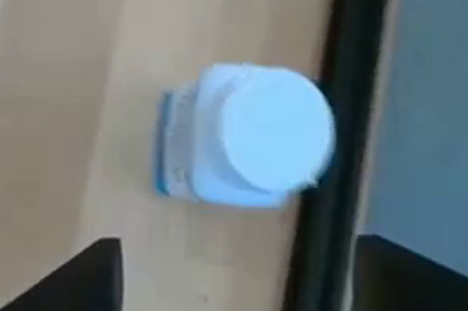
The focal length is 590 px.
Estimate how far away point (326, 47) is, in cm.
28.5
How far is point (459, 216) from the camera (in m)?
1.284
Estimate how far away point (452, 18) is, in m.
1.289
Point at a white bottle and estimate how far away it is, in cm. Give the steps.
Position in the image: (246, 122)
Edge pixels: (239, 205), (252, 63)
Size in the image = sqrt((252 - 239)^2 + (205 - 63)^2) = 143 px
True size ≈ 4.8 cm
Distance from the camera = focal length * true size / size in the image = 590 * 4.8 / 143 = 19.8 cm
